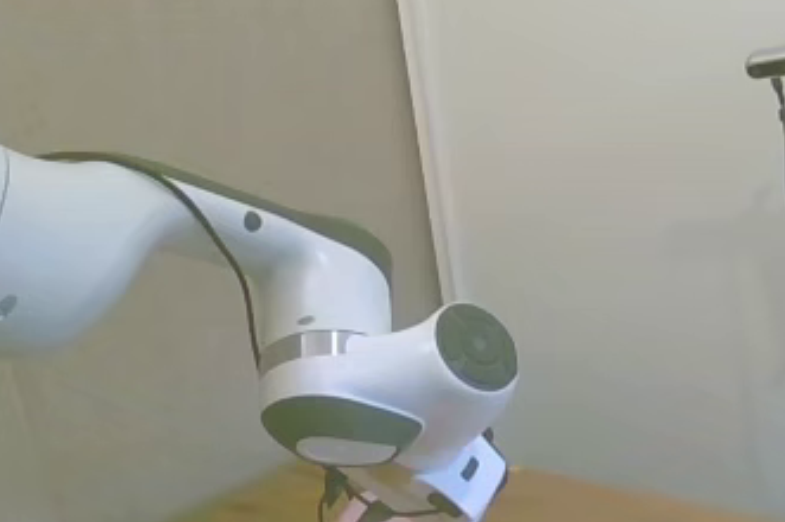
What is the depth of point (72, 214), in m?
0.49
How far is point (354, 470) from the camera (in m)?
0.81
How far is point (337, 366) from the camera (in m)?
0.63
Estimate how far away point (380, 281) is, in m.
0.69
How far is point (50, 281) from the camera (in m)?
0.47
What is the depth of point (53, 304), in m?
0.48
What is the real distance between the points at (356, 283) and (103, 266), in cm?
20.2
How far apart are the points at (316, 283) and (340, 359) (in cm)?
6.4
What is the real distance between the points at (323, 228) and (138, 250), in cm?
16.7
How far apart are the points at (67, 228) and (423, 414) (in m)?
0.26
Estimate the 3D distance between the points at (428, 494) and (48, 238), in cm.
37.0
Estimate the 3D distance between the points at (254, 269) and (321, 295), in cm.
5.8
